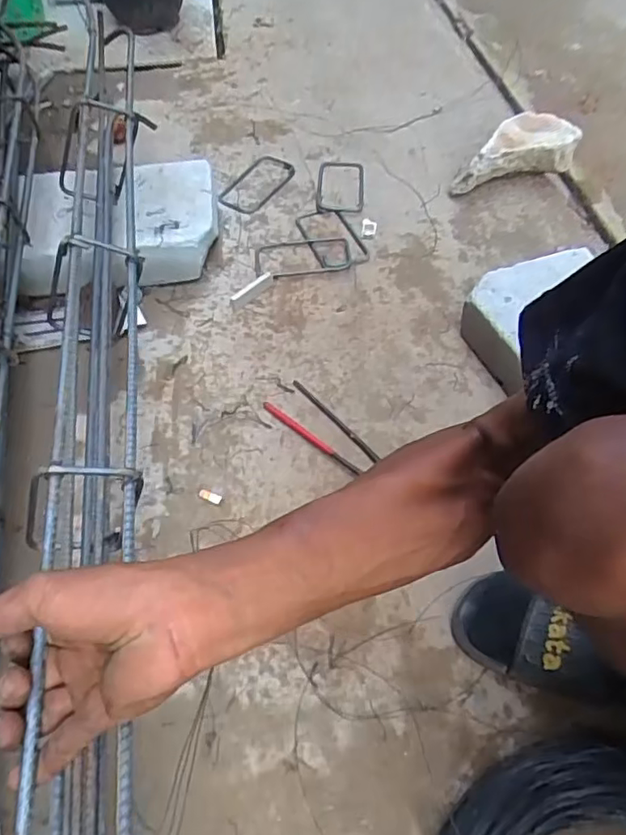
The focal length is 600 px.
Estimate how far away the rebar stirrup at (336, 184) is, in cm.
103.0
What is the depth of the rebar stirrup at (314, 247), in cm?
92.1
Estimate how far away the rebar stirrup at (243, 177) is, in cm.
103.6
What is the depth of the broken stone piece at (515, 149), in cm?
98.3
